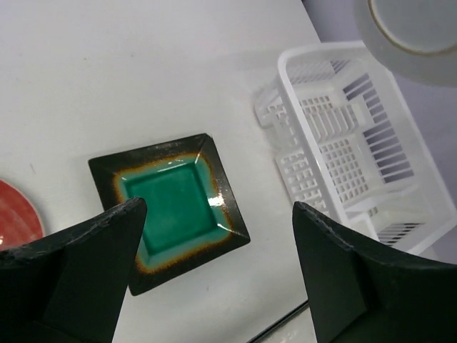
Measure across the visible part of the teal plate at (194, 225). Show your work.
Actual span ≈ 20.3 cm
Edge pixels: (151, 146), (191, 269)
Span in pixels = sqrt((191 - 151)^2 + (269 - 146)^2) = 129 px
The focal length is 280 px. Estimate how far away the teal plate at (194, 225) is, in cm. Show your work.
Distance from the camera = focal length * actual span / span in pixels = 280 * 20.3 / 129 = 44.1 cm
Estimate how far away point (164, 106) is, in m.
0.52
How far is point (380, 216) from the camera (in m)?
0.65
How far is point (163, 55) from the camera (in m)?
0.54
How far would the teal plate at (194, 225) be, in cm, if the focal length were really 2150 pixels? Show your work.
Distance from the camera = focal length * actual span / span in pixels = 2150 * 20.3 / 129 = 338.3 cm
